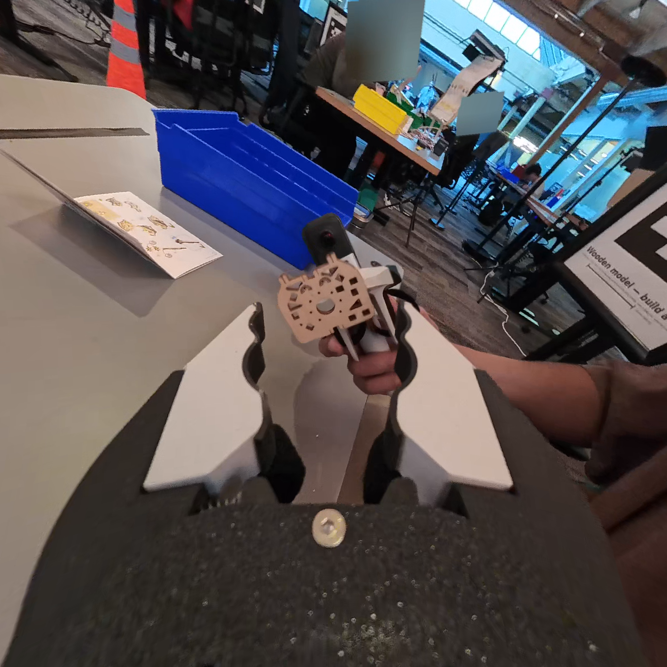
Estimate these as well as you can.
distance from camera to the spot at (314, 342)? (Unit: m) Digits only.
0.38

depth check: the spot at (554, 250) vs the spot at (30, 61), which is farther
spot at (554, 250)

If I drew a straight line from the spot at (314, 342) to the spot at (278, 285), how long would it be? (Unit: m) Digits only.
0.11

